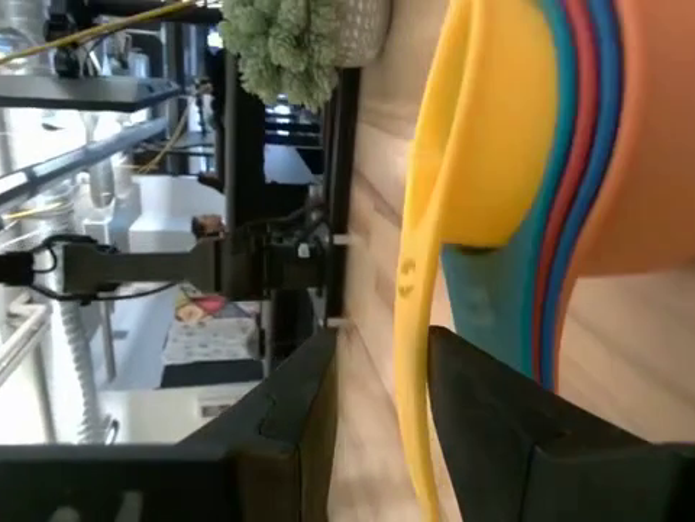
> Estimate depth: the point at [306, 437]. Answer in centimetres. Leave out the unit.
6.1
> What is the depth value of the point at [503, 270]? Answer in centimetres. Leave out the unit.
11.4
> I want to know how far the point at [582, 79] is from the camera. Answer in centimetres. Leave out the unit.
9.5
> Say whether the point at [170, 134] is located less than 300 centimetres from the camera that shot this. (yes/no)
No
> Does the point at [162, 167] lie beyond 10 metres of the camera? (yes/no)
No
